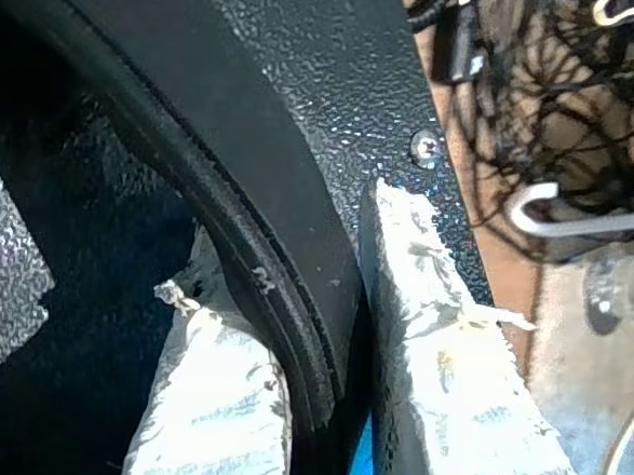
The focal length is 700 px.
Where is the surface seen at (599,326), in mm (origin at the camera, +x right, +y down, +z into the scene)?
(310, 98, 791)

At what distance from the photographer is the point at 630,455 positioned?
827mm

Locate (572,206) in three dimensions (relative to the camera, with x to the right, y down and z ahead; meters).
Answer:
(0.268, -0.033, 0.757)

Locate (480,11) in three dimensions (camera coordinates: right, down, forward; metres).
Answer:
(0.152, -0.214, 0.668)

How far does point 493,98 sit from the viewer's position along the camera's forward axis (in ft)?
2.244

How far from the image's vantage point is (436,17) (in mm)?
634

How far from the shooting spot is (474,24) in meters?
0.673

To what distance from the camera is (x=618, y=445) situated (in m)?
0.812

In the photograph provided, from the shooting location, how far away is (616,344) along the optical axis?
2.659 feet

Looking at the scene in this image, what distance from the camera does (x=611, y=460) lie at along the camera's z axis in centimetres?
80.5

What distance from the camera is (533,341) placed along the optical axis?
0.736 meters

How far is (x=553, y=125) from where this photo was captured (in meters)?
0.730
